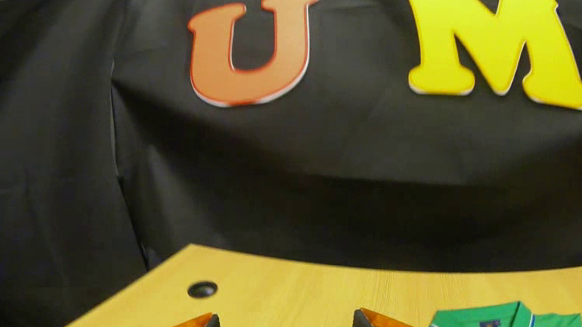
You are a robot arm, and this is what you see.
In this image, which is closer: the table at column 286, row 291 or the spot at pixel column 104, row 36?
The table at column 286, row 291
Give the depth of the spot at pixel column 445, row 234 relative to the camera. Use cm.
35.3 centimetres
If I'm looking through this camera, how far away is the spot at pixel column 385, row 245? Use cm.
40.3 centimetres
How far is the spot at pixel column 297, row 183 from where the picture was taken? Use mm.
438 millimetres
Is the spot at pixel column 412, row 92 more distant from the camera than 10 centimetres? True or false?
True
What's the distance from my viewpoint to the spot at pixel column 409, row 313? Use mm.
264 millimetres
